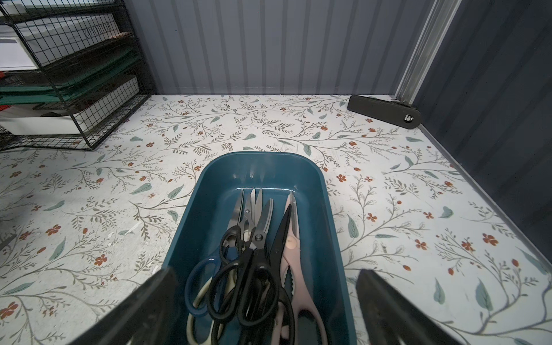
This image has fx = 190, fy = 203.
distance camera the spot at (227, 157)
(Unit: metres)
About 0.29 meters from the camera.
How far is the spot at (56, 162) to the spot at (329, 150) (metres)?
About 0.56 meters, straight-line.
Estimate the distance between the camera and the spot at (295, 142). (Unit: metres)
Somewhere near 0.42 meters.
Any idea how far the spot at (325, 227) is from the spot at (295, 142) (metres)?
Approximately 0.23 meters.
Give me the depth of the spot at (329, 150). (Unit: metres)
Approximately 0.40 meters.
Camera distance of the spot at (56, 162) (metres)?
The depth is 0.39 meters.
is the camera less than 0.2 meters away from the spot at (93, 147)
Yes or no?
No
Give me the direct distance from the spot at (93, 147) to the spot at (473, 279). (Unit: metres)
About 0.67 meters, straight-line.
